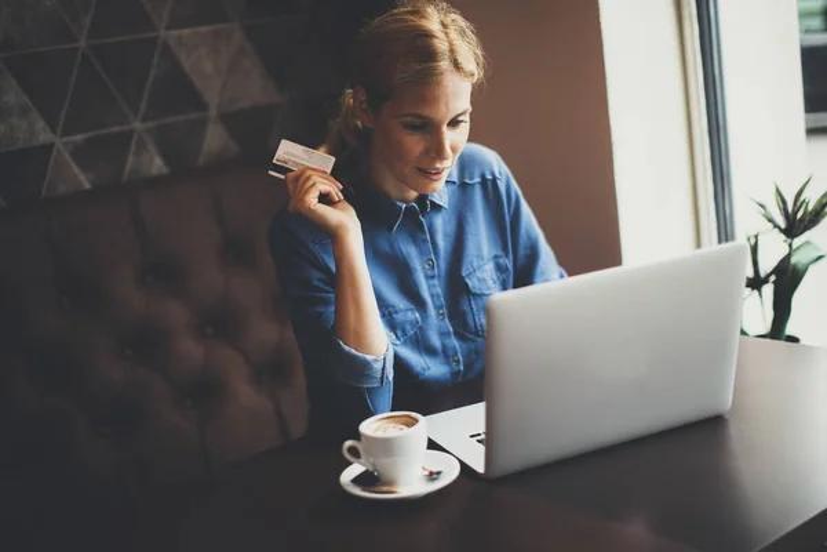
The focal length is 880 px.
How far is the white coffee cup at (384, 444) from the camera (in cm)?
85.9
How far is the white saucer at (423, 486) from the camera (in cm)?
87.5
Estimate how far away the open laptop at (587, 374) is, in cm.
87.4
